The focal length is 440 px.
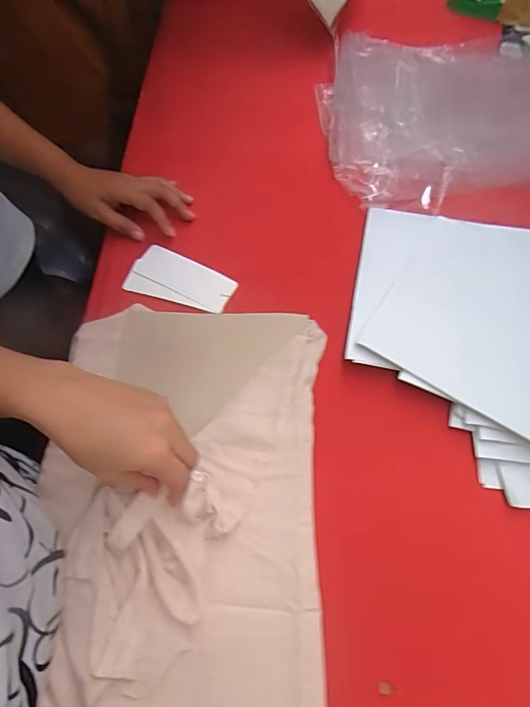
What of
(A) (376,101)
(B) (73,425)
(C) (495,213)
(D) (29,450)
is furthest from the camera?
(A) (376,101)

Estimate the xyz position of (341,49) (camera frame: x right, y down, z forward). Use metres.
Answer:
(0.118, -0.469, 0.677)

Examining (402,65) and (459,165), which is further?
(402,65)

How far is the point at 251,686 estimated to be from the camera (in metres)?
0.340

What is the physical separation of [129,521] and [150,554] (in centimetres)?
3.1

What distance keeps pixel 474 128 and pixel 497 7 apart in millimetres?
334

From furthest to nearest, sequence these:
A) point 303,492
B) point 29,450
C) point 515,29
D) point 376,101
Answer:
point 515,29, point 376,101, point 29,450, point 303,492

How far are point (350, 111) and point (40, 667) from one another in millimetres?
683

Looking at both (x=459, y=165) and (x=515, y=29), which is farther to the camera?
(x=515, y=29)

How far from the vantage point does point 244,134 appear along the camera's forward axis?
2.403 ft

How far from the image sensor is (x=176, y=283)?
0.513 m

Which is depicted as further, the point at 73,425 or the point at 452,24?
the point at 452,24

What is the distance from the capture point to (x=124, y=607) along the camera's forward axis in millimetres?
345

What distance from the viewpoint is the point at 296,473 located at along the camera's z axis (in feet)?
1.346

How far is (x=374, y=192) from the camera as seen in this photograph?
565 millimetres

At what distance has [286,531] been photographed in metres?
0.390

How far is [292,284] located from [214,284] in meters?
0.090

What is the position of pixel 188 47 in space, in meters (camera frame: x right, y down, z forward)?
(-0.147, -0.587, 0.843)

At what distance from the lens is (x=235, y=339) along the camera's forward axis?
49.5 cm

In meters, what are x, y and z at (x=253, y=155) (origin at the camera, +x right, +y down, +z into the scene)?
(-0.019, -0.325, 0.719)

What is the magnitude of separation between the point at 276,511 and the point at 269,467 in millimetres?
39

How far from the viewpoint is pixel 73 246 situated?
4.291ft

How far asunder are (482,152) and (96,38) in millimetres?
753
